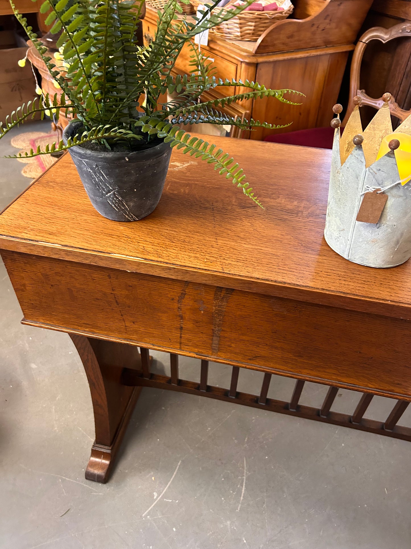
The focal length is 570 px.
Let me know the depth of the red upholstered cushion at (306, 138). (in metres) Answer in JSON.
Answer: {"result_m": 1.624}
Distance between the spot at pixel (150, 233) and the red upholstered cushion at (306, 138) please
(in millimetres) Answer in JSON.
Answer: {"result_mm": 889}
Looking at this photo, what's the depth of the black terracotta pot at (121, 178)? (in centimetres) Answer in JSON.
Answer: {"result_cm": 83.2}
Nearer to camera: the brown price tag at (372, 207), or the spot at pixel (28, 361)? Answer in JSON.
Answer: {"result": "brown price tag at (372, 207)"}
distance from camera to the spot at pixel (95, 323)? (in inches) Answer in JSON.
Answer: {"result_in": 37.2}
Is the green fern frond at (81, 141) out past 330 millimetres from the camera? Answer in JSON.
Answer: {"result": true}
